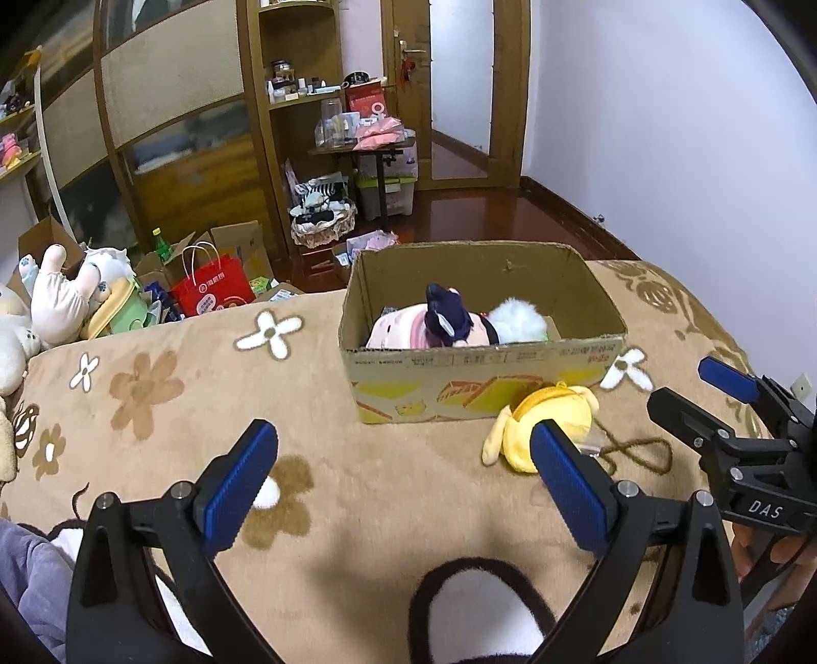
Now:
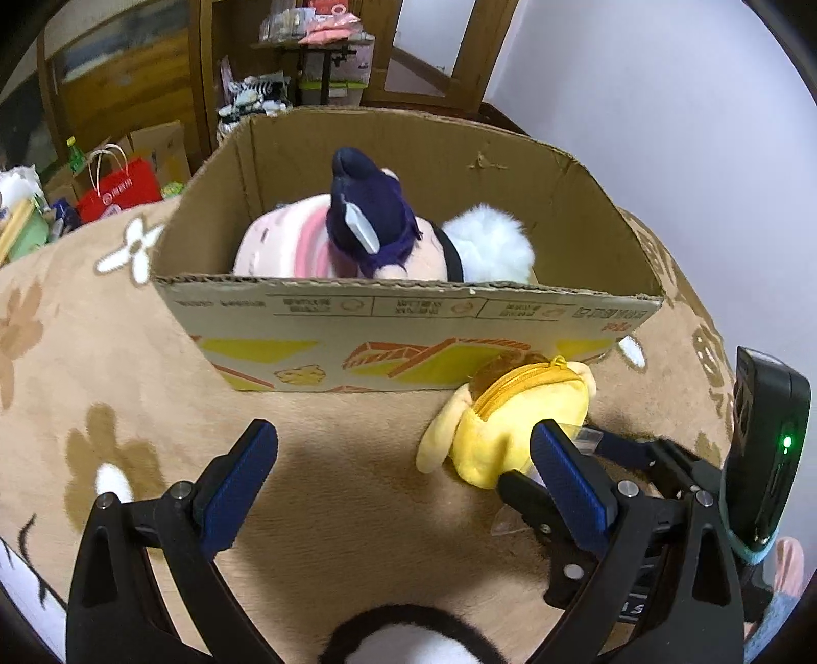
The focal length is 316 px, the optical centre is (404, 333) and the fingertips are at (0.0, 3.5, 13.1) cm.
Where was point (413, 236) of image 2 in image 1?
[469, 325]
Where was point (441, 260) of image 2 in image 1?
[485, 335]
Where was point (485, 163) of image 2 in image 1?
[512, 266]
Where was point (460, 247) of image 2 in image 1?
[497, 327]
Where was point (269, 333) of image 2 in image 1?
[399, 379]
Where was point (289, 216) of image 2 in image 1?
[403, 318]
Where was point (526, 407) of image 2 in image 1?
[542, 412]
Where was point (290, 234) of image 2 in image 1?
[405, 327]
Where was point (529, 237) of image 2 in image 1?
[541, 313]
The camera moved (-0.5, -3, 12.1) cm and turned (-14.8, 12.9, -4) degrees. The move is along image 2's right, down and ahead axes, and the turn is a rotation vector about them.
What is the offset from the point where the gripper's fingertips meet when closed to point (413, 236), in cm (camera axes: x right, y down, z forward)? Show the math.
Match in image 1: (469, 325)
Lens distortion: too large to triangulate
Depth ~ 12.1 cm
Right of the camera = (x - centre x) * depth / focal length = (413 - 404) * 12.1 / 316 = 0.3 cm
Down from the camera = (y - centre y) * depth / focal length = (236 - 333) * 12.1 / 316 = -3.7 cm
Offset = (right, down, depth) - fingertips = (0.3, -3.7, 12.1) - (0.0, 3.5, 13.1) = (0.3, -7.2, -1.0) cm
Between the fingers? no
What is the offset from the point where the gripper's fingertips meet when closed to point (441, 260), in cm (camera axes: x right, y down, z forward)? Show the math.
Match in image 1: (485, 335)
Lens distortion: too large to triangulate
Depth ~ 13.3 cm
Right of the camera = (x - centre x) * depth / focal length = (441 - 404) * 13.3 / 316 = 1.6 cm
Down from the camera = (y - centre y) * depth / focal length = (260 - 333) * 13.3 / 316 = -3.1 cm
Offset = (right, down, depth) - fingertips = (1.6, -3.1, 13.3) - (0.0, 3.5, 13.1) = (1.6, -6.6, 0.2) cm
Between the fingers? no
